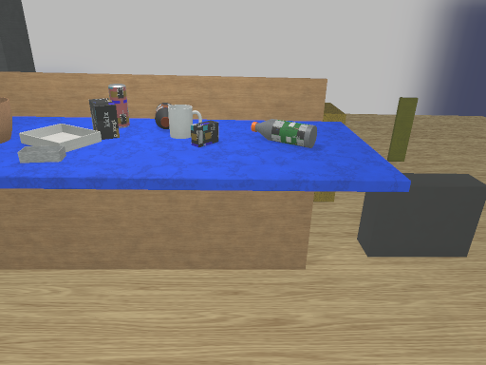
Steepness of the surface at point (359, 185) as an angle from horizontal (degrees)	90 deg
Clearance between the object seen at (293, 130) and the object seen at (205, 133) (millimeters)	108 mm
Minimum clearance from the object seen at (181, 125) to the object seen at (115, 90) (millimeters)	171 mm
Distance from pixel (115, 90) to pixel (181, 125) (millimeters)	254 mm
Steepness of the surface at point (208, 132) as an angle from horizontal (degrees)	90 deg
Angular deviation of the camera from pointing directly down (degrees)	66 deg
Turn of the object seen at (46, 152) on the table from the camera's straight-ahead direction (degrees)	80 deg
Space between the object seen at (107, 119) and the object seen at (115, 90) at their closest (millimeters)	12 mm
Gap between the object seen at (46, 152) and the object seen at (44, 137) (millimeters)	16 mm
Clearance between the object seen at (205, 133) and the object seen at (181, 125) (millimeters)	45 mm
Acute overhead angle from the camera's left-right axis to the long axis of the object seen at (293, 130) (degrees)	31 deg
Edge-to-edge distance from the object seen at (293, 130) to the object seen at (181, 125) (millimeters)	149 mm
